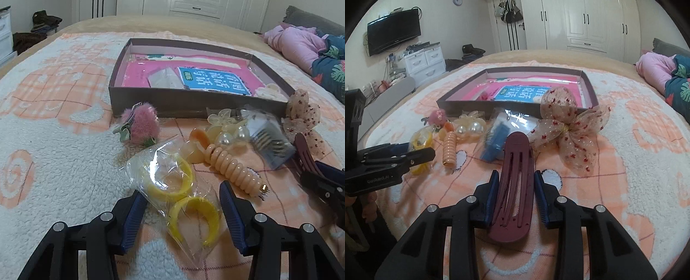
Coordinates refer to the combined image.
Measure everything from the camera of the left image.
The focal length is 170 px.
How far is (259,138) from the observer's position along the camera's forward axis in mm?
168

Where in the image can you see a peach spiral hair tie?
[232, 168]

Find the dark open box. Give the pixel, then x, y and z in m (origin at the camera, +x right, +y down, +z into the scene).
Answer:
[183, 104], at (0.012, -0.039, 0.180)

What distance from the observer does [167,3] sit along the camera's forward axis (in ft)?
6.10

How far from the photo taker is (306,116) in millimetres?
189

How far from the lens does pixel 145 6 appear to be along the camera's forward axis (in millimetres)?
1864

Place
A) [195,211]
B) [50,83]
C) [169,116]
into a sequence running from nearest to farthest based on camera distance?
[195,211], [169,116], [50,83]

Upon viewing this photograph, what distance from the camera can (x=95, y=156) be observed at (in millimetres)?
137

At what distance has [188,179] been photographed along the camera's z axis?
0.363 ft

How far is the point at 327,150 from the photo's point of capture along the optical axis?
18.7 cm

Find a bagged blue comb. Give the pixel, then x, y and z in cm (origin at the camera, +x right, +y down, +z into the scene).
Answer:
[271,140], at (10.3, 0.1, 15.6)

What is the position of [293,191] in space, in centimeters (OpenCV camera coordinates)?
(11.9, 5.0, 13.1)

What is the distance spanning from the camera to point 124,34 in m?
0.49

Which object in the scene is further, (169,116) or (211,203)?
(169,116)

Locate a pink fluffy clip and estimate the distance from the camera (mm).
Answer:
(142, 127), 136 mm

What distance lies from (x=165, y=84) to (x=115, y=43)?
29.3 centimetres

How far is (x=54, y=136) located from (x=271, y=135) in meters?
0.23

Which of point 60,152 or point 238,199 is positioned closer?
point 238,199

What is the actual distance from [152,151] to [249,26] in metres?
3.04

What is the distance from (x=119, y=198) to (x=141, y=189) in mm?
22

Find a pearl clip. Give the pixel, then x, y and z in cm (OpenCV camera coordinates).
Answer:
(225, 134), at (4.9, -0.6, 15.3)

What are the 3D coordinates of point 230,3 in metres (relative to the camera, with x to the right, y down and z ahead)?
(0.851, -2.122, 1.856)
